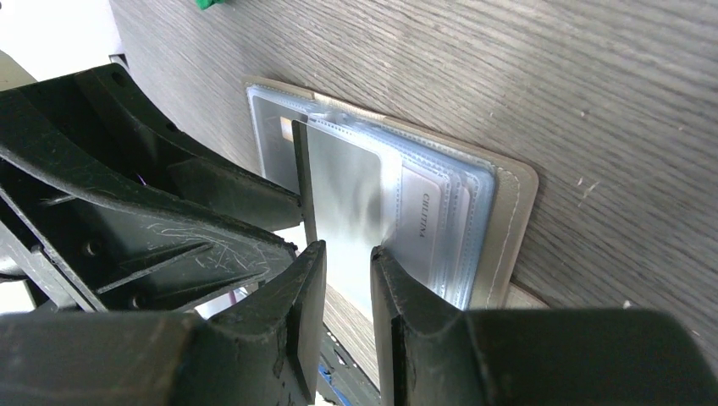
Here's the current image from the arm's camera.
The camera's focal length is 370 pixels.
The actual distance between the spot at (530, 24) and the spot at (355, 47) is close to 65 mm.
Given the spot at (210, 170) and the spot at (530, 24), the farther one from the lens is the spot at (210, 170).
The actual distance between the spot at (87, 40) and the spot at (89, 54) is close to 19 mm.
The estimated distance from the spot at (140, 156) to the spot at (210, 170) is 35 mm.
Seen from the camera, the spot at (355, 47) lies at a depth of 134 mm.
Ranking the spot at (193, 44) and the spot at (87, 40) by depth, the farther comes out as the spot at (87, 40).
